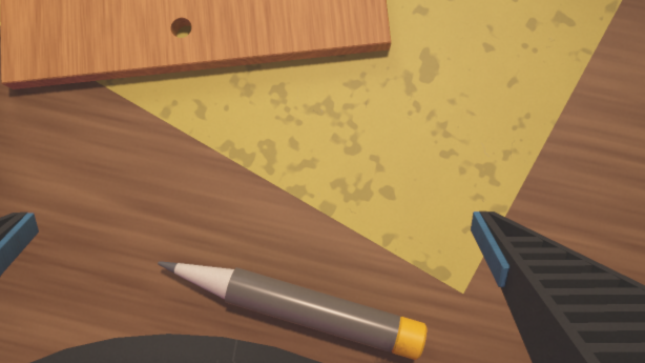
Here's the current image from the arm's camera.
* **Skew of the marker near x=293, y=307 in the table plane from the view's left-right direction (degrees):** 16
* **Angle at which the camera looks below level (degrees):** 82
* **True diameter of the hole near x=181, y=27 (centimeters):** 1.0
